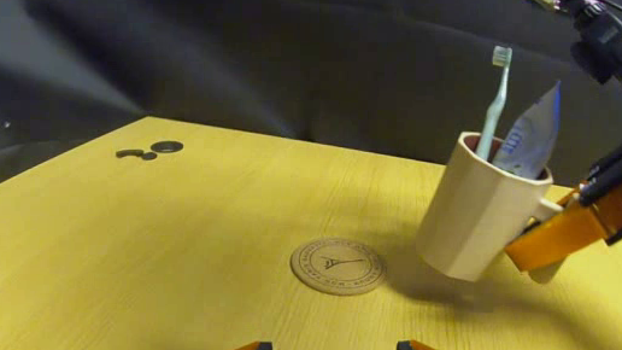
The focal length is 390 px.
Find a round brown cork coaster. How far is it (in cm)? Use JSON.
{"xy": [339, 266], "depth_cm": 36.1}
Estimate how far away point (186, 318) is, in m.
0.266
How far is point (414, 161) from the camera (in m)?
0.669
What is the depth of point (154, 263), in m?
0.320
